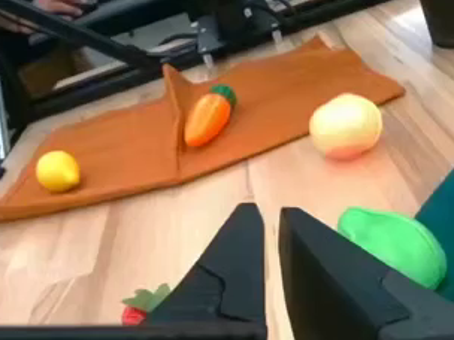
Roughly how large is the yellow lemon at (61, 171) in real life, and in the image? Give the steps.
Actual size: about 4.5 cm
Endpoints: (36, 171), (78, 171)
Size in pixels = 78 - 36 = 42 px
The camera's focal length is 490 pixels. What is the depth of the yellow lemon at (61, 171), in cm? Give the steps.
Depth = focal length * actual size / size in pixels = 490 * 4.5 / 42 = 52.5 cm
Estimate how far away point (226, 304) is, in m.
0.064
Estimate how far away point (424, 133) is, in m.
0.401
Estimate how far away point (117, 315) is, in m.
0.338
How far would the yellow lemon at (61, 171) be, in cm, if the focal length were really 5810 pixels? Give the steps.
Depth = focal length * actual size / size in pixels = 5810 * 4.5 / 42 = 622.5 cm
